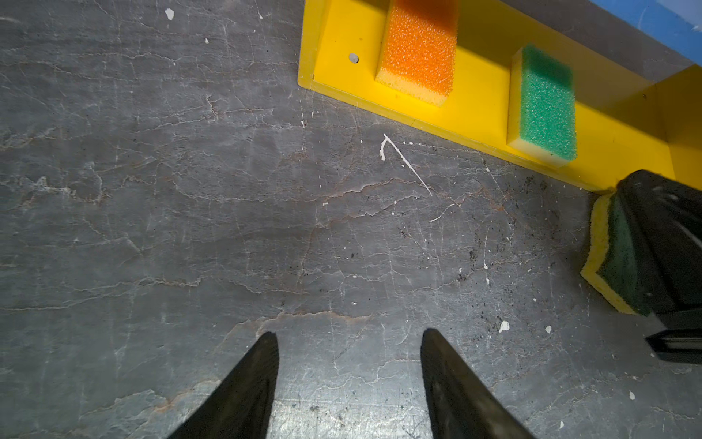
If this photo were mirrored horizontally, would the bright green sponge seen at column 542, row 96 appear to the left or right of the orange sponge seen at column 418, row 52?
left

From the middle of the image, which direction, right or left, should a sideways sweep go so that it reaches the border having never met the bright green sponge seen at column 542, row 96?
left

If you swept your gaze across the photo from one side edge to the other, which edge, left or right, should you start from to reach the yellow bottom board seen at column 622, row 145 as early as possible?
right

